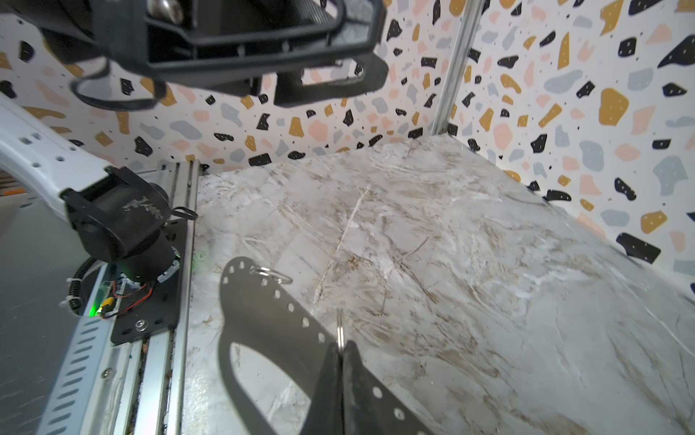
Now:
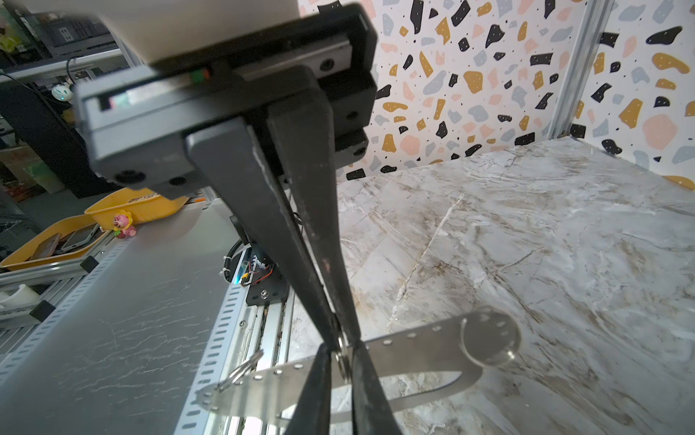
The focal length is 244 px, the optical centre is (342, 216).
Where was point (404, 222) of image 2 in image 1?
[317, 215]
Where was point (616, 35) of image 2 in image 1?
[479, 53]
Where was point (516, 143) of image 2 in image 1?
[409, 136]
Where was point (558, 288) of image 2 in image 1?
[447, 269]
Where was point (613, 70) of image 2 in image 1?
[476, 81]
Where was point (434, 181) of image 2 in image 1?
[343, 171]
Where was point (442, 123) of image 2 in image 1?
[348, 111]
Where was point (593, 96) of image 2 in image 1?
[463, 101]
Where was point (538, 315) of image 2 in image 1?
[434, 296]
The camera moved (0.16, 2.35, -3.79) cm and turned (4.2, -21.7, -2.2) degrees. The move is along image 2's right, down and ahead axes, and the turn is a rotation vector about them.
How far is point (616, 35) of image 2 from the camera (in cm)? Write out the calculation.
In image 1: (479, 53)
Lens distortion: small, but non-square pixels can throw off triangulation
Depth by eye ≈ 52.5 cm
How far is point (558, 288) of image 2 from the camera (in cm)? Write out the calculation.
In image 1: (447, 269)
Lens distortion: small
With the camera's turn undone = (447, 269) rotated by (-4.2, 21.7, 2.2) degrees = (587, 315)
Disparity in x = 587 - 558 = 29 px
Pixels from centre = 587 - 342 = 245 px
Depth = (focal length · move right - pixels from centre · move ahead) / disparity = (244 · 0.16 - 245 · (-3.79)) / 29 = (39.04 - (-928.55)) / 29 = 967.59 / 29 = 33.4 cm
